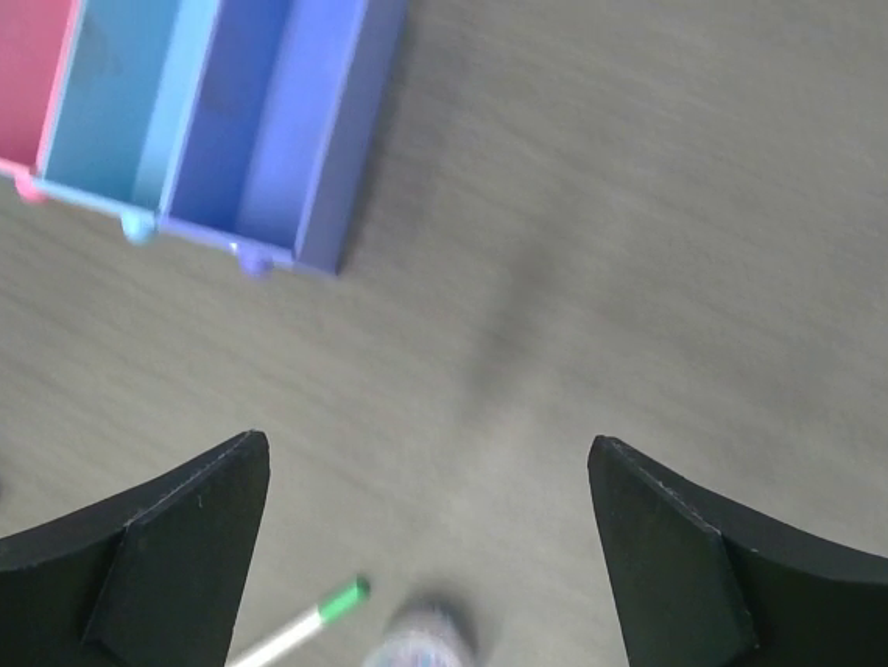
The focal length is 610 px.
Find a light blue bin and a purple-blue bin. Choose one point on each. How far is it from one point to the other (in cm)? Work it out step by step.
Light blue bin: at (134, 66), depth ~ 36.8 cm
Purple-blue bin: at (264, 183), depth ~ 37.3 cm
Offset in the image plane ~ 10.5 cm
Depth offset = 37.3 - 36.8 = 0.5 cm
Total distance = sqrt(offset in the image plane**2 + depth offset**2) = sqrt(10.5**2 + 0.5**2) = 10.5 cm
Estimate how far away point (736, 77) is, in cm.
32.7
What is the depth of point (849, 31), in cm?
31.7
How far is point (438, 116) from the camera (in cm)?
35.4
